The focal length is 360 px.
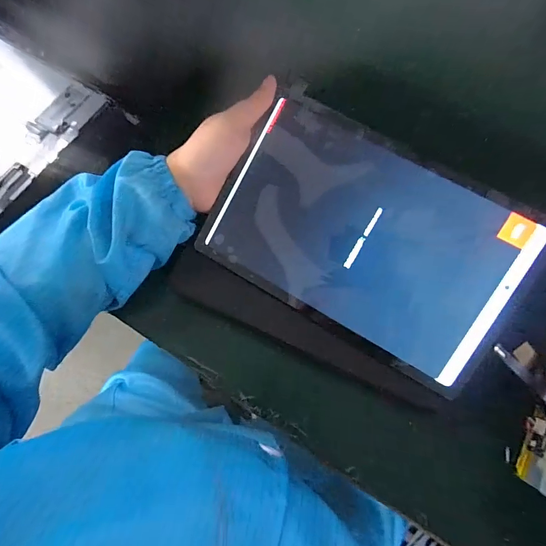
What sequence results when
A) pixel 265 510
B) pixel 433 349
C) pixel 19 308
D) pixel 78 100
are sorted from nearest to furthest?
pixel 265 510 → pixel 19 308 → pixel 433 349 → pixel 78 100

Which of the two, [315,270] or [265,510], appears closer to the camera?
[265,510]

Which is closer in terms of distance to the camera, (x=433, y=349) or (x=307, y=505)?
(x=307, y=505)

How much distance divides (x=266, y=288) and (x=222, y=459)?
0.130m

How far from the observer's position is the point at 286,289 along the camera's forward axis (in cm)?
29.4

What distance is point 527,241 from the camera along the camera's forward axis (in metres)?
0.261

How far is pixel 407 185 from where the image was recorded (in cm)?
27.2

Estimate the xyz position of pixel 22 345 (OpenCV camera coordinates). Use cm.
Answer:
(-17.8, 5.1, 25.3)

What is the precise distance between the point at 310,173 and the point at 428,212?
96mm

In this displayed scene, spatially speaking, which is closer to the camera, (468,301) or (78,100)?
(468,301)

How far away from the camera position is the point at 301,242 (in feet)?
0.955

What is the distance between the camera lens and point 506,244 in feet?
0.861

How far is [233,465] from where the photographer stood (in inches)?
9.20

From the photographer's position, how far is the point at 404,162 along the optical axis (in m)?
0.269

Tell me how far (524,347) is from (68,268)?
0.365 meters

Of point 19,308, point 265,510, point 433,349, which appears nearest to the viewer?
point 265,510

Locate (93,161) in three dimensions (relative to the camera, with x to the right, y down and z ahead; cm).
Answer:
(-16.7, -10.4, 32.6)

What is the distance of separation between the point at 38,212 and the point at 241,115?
18.0 centimetres

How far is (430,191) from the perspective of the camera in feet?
0.888

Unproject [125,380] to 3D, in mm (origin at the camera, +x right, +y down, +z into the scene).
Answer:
(-216, 156, 522)

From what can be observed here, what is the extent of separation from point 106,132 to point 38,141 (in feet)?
0.184

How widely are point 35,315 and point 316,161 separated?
0.241 meters

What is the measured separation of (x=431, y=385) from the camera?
28.0 centimetres
